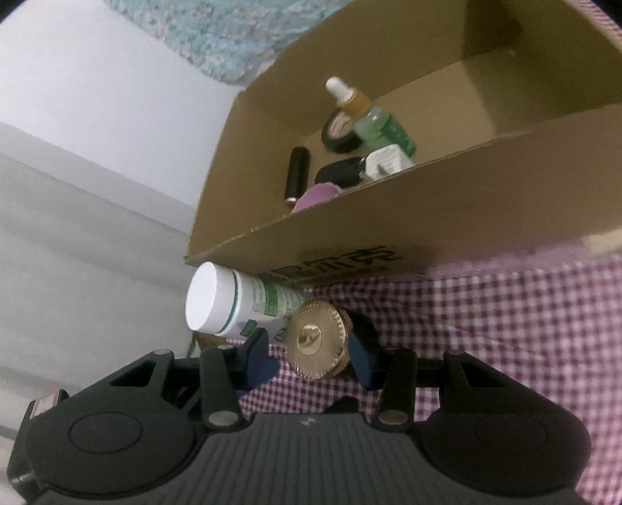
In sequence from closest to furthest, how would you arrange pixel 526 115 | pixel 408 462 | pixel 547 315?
pixel 408 462, pixel 547 315, pixel 526 115

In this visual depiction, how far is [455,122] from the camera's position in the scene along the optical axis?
0.647 feet

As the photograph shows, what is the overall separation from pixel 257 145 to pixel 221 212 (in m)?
0.094

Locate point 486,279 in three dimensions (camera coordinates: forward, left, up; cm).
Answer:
(15.6, -11.0, -0.9)

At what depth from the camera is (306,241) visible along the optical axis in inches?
6.24

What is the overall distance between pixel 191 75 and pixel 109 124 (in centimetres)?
36.3

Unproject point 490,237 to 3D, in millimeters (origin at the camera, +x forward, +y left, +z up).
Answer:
(131, -94, 14)

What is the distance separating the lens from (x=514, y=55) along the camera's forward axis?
6.27 inches

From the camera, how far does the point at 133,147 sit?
66.7 centimetres

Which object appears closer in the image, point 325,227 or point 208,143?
point 325,227

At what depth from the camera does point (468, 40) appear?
17.7 cm

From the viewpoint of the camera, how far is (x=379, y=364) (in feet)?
0.312

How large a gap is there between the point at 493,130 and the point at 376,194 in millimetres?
149

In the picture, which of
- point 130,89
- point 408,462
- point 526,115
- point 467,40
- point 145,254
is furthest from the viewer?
point 145,254

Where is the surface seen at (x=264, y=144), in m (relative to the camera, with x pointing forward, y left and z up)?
(0.300, 0.049, 0.132)

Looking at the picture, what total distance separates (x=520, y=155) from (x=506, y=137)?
0.035 ft

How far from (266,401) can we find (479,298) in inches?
8.20

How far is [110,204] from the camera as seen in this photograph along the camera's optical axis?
86.1 cm

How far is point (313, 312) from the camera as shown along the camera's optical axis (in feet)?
0.640

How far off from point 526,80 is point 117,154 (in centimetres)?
86.8

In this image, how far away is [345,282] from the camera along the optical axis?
0.766 feet

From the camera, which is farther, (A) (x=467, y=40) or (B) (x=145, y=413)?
(A) (x=467, y=40)

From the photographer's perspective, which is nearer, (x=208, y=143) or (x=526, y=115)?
(x=526, y=115)
